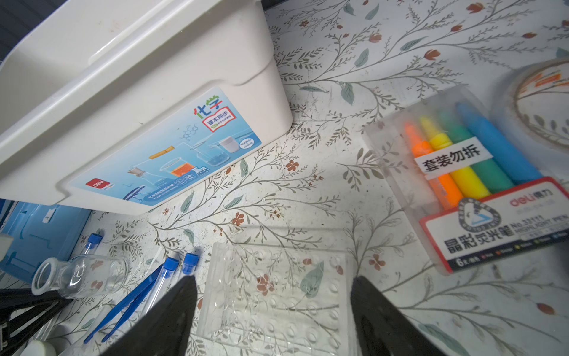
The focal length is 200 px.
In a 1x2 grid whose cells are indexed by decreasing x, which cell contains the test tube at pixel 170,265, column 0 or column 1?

Column 1

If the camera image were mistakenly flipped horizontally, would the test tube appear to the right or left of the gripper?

Right

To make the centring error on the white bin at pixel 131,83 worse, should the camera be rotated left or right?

Right

